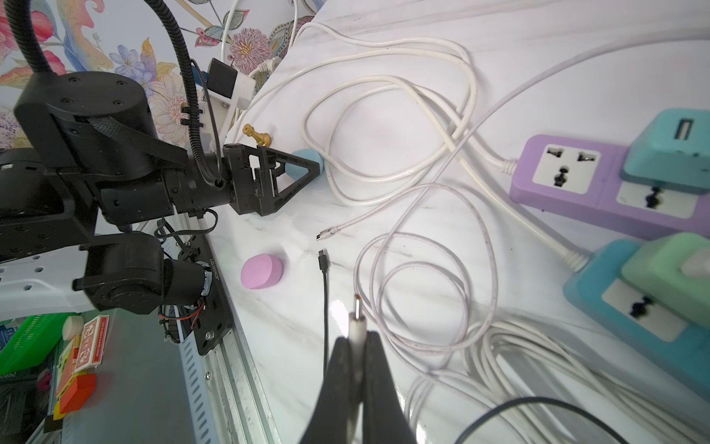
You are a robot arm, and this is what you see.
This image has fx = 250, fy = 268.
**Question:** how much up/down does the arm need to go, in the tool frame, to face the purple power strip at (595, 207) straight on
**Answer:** 0.5 inches up

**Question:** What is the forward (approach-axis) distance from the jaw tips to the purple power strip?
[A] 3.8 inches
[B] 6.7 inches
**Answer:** A

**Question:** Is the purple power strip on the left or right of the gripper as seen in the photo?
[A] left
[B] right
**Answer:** B

